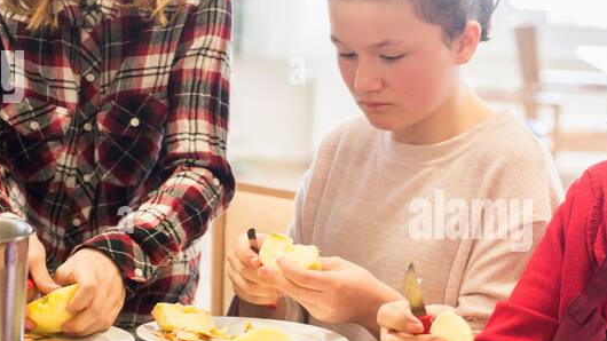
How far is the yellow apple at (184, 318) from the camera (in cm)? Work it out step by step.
Endpoints: (153, 319), (215, 321)
Real span ≈ 8.2 cm
Apparent span = sqrt((215 - 153)^2 + (321 - 319)^2) = 62 px
Focal length ≈ 1430 px
Distance from the camera = focal length * real span / apparent span = 1430 * 8.2 / 62 = 189.1 cm
